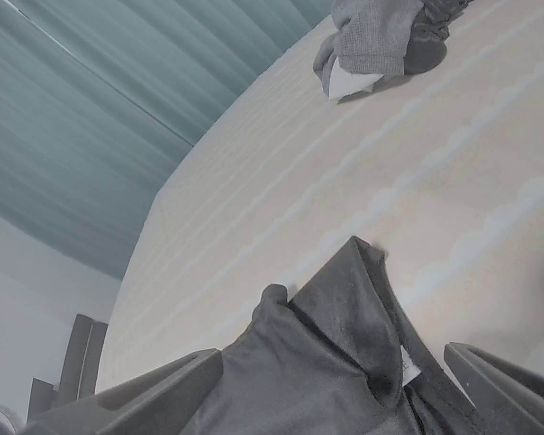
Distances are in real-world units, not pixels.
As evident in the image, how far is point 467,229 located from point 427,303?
2.14 inches

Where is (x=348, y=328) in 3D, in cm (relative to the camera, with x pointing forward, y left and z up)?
(14.4, -4.7, -7.2)

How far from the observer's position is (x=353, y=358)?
0.132 meters

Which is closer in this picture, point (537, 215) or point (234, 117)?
point (537, 215)

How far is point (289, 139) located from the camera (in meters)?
0.383

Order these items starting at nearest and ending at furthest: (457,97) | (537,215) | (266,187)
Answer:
(537,215)
(457,97)
(266,187)

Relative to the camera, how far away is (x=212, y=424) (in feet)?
0.639

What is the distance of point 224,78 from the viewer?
1312 millimetres

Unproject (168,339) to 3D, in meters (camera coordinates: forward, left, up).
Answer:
(0.367, 0.174, -0.191)

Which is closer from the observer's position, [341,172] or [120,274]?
[341,172]

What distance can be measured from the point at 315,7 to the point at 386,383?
1584 millimetres

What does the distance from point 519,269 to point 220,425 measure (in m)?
0.266

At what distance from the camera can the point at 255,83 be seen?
39.26 inches

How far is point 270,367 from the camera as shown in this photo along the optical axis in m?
0.177

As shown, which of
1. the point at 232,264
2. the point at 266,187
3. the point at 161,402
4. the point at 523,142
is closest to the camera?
the point at 161,402

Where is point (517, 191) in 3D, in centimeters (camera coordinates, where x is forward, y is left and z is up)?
(10.3, -14.9, 1.9)

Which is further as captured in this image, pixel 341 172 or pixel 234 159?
pixel 234 159

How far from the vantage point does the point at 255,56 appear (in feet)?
4.077

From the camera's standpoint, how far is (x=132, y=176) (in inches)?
64.52

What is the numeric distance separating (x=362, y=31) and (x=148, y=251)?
2.775 ft

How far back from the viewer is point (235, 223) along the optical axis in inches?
14.56

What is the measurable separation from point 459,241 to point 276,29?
4.808ft

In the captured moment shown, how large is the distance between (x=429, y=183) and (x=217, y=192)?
426 millimetres
